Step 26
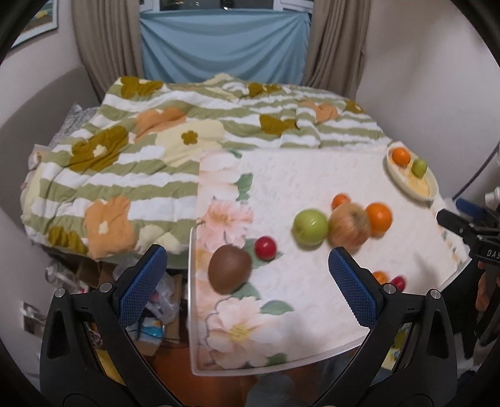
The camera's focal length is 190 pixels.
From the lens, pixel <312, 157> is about 0.420 meters away.
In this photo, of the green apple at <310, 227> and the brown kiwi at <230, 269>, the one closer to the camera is the brown kiwi.
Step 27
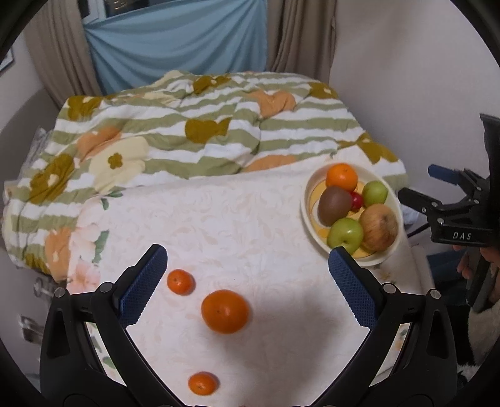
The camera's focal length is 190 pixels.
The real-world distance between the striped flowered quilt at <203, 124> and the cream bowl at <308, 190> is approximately 0.515 meters.
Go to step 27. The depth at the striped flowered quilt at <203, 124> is 0.672 meters.
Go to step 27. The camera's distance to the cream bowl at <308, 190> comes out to 0.307 meters.
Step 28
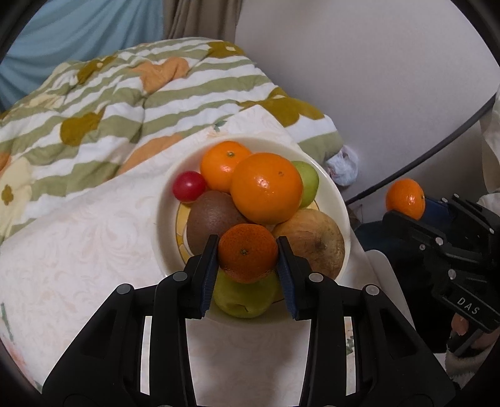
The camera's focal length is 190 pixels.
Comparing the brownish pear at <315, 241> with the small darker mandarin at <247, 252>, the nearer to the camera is the small darker mandarin.
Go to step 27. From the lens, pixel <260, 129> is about 0.743 meters away.
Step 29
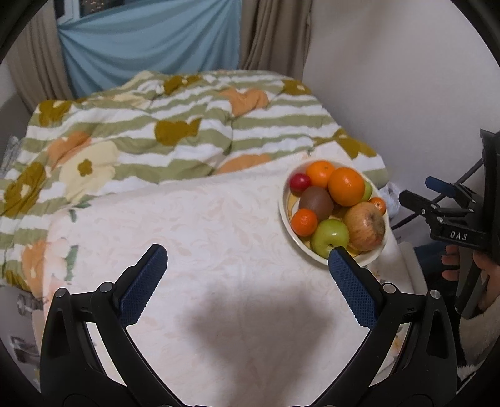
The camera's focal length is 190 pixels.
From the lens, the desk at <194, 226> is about 0.272 meters away.
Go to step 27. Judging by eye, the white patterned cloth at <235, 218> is 0.305 meters from the camera.
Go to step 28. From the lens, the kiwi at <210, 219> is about 0.150 meters away.
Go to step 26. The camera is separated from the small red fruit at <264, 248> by 0.253 meters.
